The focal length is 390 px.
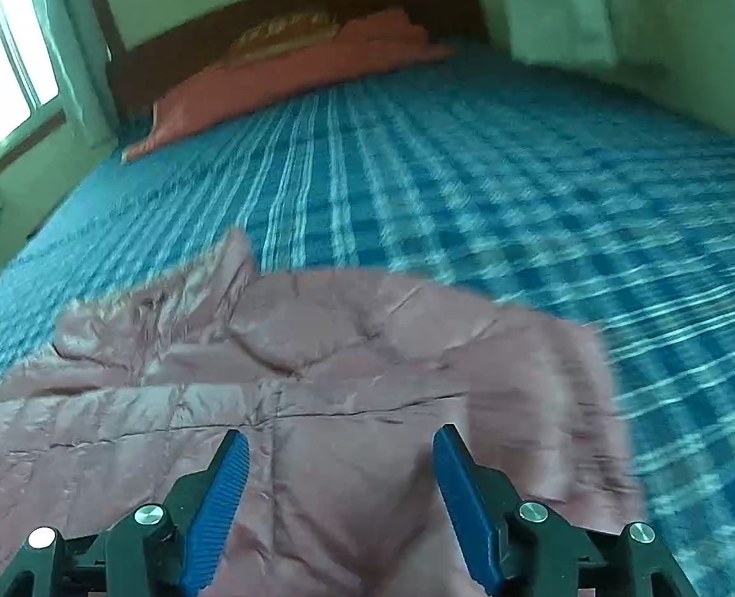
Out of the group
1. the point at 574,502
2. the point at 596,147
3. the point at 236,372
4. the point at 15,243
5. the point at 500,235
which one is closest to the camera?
the point at 574,502

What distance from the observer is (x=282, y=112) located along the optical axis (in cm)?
80.5

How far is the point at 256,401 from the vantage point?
16.9 cm

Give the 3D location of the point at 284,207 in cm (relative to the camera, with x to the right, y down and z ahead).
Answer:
(-8.3, -9.3, 38.7)

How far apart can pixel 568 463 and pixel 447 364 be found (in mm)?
70

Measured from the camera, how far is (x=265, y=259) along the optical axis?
318 mm

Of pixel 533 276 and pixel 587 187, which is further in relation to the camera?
pixel 587 187

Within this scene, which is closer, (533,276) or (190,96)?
(533,276)

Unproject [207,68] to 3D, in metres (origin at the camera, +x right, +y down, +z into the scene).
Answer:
(-0.509, -0.780, 1.070)

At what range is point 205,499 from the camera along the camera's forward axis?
0.08 metres

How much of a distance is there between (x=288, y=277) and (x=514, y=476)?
0.611 ft

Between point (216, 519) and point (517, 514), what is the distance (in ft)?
0.23

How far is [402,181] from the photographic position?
1.228ft

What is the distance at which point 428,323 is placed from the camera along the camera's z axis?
0.20 metres

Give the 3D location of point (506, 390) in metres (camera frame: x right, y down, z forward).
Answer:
(0.059, 0.038, 0.156)

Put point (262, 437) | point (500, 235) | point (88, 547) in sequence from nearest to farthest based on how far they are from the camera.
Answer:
point (88, 547) < point (262, 437) < point (500, 235)

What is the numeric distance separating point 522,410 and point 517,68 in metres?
0.92

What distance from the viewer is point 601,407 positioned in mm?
138

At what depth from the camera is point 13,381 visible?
0.23 meters

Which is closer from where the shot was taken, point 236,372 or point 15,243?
point 236,372

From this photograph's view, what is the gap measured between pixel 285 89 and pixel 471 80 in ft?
1.58

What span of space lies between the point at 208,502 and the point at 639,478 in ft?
0.55

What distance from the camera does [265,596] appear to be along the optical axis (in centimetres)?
10.4
